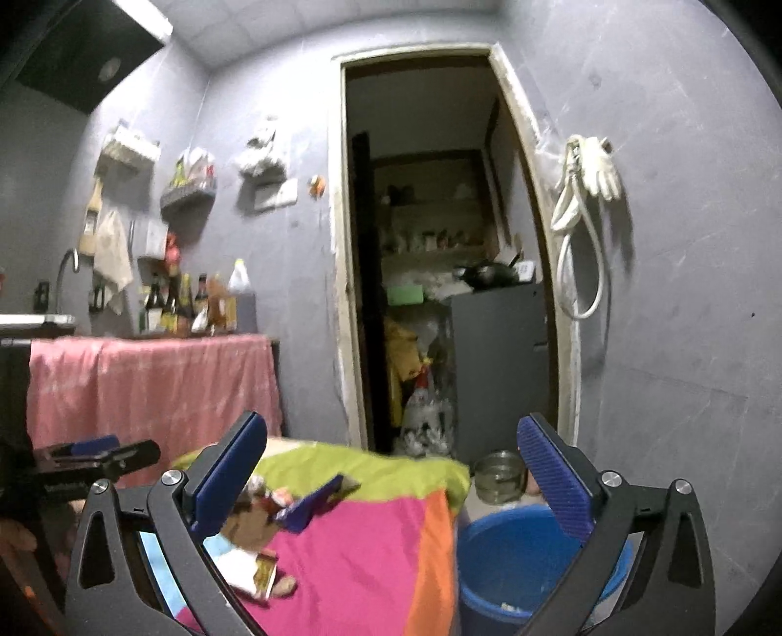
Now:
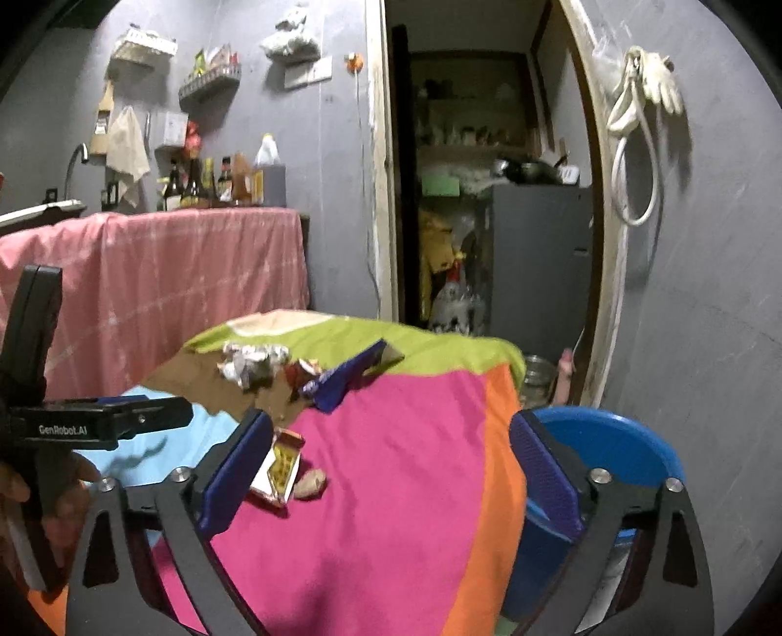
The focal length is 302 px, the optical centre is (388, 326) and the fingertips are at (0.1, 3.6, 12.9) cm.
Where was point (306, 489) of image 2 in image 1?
[282, 590]
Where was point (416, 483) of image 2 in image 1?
[365, 586]
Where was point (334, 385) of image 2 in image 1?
[301, 512]
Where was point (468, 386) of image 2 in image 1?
[410, 511]
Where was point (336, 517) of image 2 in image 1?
[305, 609]
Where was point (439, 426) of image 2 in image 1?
[385, 544]
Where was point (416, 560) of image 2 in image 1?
out of view
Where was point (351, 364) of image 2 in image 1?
[315, 495]
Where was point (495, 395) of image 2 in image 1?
[432, 516]
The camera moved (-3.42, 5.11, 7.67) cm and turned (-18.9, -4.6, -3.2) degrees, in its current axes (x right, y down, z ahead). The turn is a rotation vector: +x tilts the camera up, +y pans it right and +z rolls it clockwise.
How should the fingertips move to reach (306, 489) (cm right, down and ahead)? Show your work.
In image 1: (282, 590)
Lens distortion: too large to triangulate
Depth ≈ 17.6 cm
Right of the camera ≈ -5.5 cm
Down from the camera ≈ 11.0 cm
From the fingertips = (right, down, depth) - fingertips = (-5.5, 11.0, 17.6) - (0.1, 3.6, 12.9) = (-5.6, 7.4, 4.7) cm
Would closing now pinch that exact spot? no
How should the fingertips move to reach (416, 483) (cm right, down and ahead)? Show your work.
In image 1: (365, 586)
Lens distortion: too large to triangulate
Depth ≈ 19.0 cm
Right of the camera ≈ 2.0 cm
Down from the camera ≈ 11.0 cm
From the fingertips = (right, down, depth) - fingertips = (2.0, 11.0, 19.0) - (0.1, 3.6, 12.9) = (1.9, 7.4, 6.1) cm
Would closing now pinch that exact spot? no
